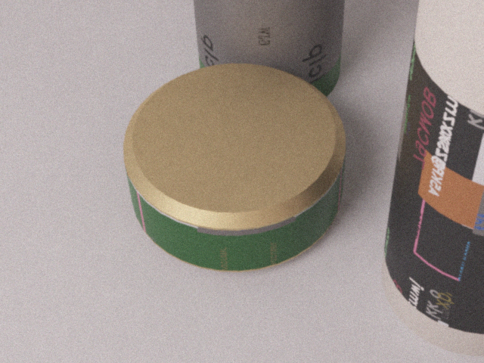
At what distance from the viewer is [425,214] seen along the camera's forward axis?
288 millimetres

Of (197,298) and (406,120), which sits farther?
(197,298)

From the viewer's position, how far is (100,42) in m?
0.442

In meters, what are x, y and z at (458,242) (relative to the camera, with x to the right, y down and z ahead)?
(0.066, 0.019, 0.285)

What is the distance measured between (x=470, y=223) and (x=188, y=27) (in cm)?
21.3

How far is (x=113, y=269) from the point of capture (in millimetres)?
358

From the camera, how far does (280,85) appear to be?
14.55 inches

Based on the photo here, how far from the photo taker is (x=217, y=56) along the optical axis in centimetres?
39.1

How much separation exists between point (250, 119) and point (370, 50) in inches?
3.94

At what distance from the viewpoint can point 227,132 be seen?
0.354 meters

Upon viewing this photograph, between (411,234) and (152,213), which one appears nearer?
(411,234)

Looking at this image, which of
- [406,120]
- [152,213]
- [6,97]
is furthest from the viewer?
[6,97]

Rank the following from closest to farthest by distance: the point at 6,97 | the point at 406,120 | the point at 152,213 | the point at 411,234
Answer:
the point at 406,120
the point at 411,234
the point at 152,213
the point at 6,97

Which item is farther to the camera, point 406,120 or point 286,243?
point 286,243

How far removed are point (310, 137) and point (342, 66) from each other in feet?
0.280

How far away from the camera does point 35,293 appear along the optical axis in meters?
0.352

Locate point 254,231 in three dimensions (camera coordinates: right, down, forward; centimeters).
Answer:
(0.4, 1.8, 33.2)

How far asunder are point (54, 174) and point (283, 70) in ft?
0.343

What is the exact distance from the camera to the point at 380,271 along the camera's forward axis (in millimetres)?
353

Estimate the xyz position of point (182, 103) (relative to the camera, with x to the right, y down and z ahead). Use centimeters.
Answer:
(-2.3, -3.1, 36.5)

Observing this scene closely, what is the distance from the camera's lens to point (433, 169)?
272 mm

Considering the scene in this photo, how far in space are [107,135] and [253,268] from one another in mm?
97

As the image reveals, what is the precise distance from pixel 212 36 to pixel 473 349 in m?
0.161
